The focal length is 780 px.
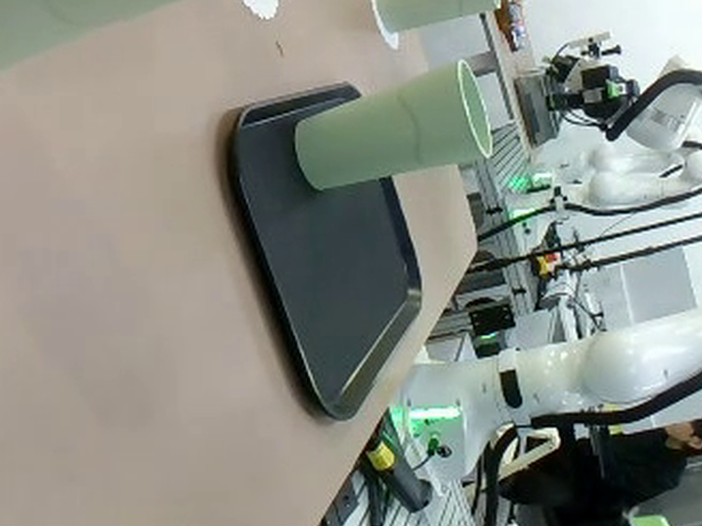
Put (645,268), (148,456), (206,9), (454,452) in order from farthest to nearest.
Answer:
(645,268) > (454,452) > (206,9) > (148,456)

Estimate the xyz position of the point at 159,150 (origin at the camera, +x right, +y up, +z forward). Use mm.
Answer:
(-123, 72, 484)

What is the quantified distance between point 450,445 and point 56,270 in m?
0.878

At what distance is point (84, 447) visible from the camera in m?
0.365

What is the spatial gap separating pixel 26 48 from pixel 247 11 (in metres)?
0.385

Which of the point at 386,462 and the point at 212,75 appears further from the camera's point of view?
the point at 386,462

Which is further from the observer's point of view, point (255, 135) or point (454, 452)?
point (454, 452)

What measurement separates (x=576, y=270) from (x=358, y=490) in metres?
2.125

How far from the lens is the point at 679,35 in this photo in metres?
3.361

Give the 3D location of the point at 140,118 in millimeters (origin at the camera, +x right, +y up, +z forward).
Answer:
(-134, 91, 472)

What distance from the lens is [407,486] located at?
3.385 feet

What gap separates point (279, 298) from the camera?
1.860 ft

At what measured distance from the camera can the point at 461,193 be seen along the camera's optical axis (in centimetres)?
120.6

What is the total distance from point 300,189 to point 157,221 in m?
0.209

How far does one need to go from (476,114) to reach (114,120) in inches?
13.40

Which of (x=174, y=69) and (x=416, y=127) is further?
(x=416, y=127)

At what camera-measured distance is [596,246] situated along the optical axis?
2.956m

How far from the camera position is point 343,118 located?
0.651 metres

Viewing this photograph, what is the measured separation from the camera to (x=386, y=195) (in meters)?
0.861

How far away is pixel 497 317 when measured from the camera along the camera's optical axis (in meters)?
2.878

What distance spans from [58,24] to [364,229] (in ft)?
1.747

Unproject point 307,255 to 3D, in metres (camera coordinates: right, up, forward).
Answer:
(-0.037, 0.006, 0.641)

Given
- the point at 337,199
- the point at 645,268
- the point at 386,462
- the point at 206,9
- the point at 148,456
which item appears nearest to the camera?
the point at 148,456
